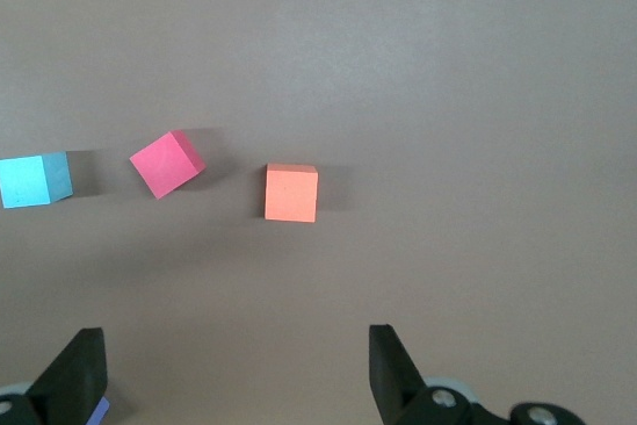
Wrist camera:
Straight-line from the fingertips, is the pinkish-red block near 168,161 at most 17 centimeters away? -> No
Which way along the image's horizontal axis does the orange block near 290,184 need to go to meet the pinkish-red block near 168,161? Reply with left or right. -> Left
